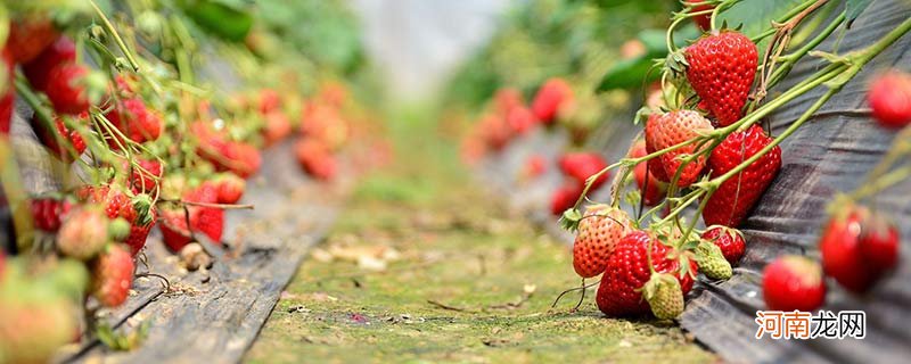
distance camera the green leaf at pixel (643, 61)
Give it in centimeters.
The depth is 66.5 centimeters.
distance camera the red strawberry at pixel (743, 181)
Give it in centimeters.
The depth is 51.3 centimeters.
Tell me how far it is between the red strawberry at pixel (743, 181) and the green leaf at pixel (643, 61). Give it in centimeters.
It comes to 16.3 centimeters.
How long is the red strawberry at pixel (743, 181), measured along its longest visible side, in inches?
I'd say 1.6 inches.
